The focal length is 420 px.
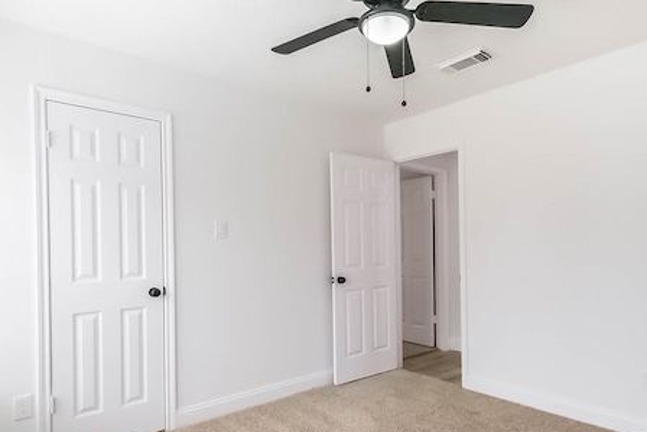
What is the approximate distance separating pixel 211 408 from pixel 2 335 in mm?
1293

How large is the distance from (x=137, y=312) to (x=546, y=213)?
281cm

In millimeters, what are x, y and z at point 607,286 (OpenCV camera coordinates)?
(1821, 456, 2549)

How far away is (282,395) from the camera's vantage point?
3.17 meters

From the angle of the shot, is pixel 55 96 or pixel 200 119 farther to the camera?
pixel 200 119

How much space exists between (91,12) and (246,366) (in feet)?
7.66

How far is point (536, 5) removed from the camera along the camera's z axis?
2.12 m

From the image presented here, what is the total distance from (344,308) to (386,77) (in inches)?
73.1

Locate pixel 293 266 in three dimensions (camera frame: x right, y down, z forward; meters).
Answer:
(-0.23, 0.42, 3.36)

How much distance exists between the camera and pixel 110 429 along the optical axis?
2455 mm

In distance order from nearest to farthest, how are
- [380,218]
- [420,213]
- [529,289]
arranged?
[529,289]
[380,218]
[420,213]

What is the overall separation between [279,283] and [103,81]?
1.75 metres

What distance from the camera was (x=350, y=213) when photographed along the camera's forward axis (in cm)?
365

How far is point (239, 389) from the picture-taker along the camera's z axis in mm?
2981

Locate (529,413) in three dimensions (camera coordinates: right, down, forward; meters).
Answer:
(1.42, 1.36, 2.70)

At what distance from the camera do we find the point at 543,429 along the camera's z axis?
2.45m

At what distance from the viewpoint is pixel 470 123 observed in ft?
11.1

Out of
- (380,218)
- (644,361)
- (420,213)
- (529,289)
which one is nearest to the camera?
(644,361)

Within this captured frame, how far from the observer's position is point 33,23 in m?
2.40

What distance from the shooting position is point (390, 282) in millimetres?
3878

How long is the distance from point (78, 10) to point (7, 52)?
1.52 ft

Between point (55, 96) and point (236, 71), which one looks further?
point (236, 71)

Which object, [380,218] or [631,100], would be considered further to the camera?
[380,218]
